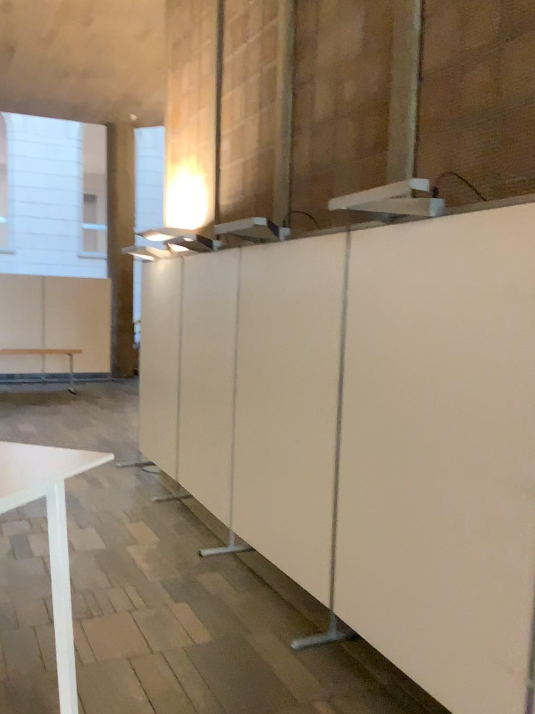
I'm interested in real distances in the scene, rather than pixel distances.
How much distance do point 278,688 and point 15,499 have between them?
71.3 inches

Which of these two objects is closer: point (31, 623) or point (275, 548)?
point (31, 623)

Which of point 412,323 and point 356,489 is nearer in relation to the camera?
point 412,323

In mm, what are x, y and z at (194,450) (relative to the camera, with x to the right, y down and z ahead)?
(-522, 667, 4913)

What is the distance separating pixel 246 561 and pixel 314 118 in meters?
2.66

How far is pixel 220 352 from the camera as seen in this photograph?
14.7 ft

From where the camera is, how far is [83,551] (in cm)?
424

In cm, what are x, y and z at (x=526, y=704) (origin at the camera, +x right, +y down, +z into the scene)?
(81, 109, 216)

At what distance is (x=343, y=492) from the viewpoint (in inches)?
125

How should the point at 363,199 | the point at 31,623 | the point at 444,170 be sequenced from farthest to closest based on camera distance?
the point at 31,623 → the point at 444,170 → the point at 363,199

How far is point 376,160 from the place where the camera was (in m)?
3.38

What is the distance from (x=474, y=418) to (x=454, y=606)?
69 centimetres

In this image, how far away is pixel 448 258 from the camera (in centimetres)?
252

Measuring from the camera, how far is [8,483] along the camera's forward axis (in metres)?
1.54

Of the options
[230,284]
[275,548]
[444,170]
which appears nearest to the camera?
[444,170]

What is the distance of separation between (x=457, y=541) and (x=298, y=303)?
155 cm

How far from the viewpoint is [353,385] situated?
122 inches

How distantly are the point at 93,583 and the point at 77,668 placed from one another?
90 centimetres

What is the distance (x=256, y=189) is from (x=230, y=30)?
132 centimetres

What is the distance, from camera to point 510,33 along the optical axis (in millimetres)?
2572

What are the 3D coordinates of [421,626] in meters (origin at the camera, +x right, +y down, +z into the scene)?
(0.60, 1.04, 2.65)

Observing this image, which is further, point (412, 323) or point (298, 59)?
point (298, 59)

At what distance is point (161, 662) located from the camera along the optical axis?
302cm
